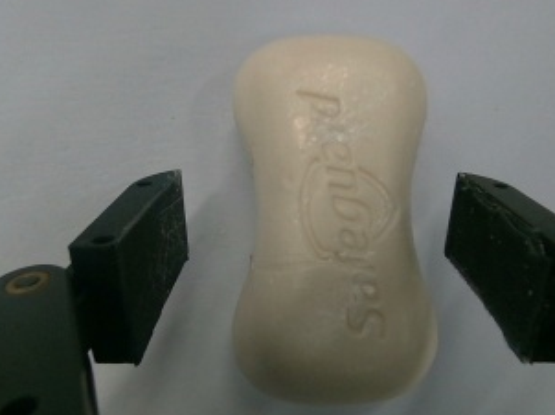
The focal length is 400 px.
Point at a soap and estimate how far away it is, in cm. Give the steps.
Pixel: (337, 340)
Opposite edges: (335, 37), (335, 403)
Apparent size = 403 - 37 = 366 px
Real size ≈ 8.5 cm
Distance = focal length · real size / apparent size = 400 · 8.5 / 366 = 9.3 cm
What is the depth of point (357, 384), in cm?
8.9
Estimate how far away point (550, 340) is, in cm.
7.3
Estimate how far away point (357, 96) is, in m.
0.09
